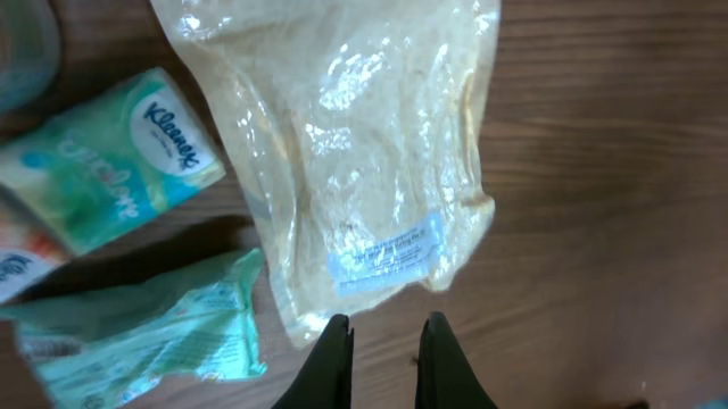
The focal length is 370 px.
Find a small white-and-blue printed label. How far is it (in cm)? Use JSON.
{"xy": [385, 252], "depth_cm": 20.8}
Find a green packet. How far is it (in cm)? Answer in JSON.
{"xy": [135, 334], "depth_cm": 17.9}
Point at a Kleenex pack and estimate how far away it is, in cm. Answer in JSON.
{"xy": [114, 159], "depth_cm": 14.9}
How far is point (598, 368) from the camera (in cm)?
40.7
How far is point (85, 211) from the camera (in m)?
0.153
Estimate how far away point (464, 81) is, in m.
0.192
